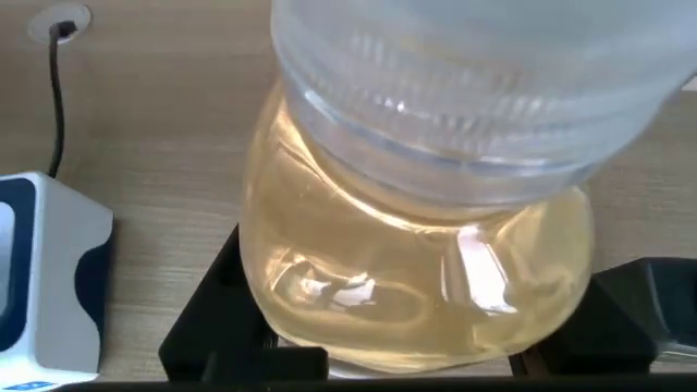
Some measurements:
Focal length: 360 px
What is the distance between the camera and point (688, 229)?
0.256 m
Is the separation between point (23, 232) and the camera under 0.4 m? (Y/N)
Y
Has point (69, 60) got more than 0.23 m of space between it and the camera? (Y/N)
Y
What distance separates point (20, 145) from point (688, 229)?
0.518 m
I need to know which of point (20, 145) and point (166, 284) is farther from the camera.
point (20, 145)
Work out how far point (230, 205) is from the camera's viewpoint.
0.264 m
